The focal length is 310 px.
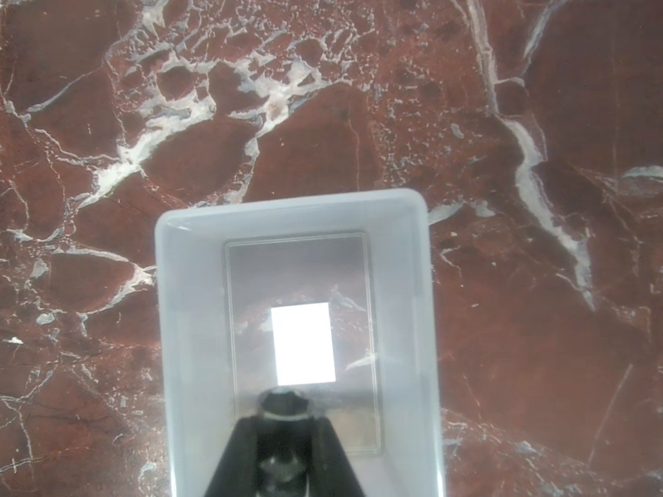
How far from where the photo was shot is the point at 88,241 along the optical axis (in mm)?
186

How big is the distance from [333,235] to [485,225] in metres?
0.09

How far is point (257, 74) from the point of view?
0.20m

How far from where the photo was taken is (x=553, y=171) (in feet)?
0.69

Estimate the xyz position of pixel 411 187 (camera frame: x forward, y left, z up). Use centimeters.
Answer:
(20.2, -4.6, 3.5)

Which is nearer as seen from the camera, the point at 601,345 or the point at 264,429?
the point at 264,429

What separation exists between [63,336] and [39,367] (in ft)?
0.09

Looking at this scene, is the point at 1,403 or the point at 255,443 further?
the point at 1,403

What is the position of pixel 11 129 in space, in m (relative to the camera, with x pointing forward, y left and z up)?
(0.184, 0.219, 0.077)

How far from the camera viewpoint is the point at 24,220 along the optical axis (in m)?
0.18

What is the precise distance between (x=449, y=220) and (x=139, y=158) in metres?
0.20

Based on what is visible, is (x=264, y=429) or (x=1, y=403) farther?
(x=1, y=403)

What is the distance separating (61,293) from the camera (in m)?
0.18

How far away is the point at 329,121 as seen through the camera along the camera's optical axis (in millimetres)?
200

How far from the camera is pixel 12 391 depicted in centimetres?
18.0

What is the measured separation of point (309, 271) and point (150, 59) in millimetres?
167

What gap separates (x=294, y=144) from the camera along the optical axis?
198 mm
